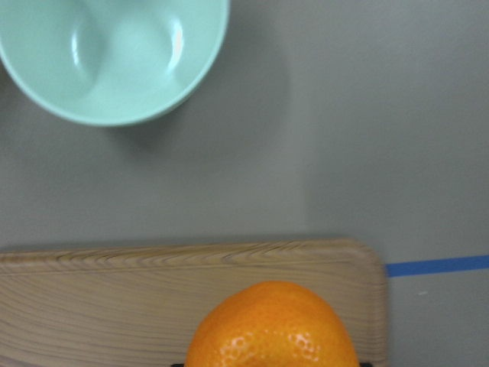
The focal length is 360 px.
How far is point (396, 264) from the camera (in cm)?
27.2
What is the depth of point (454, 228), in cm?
27.4
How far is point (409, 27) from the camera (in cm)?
27.7
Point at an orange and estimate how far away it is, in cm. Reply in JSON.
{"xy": [276, 324], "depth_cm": 14.4}
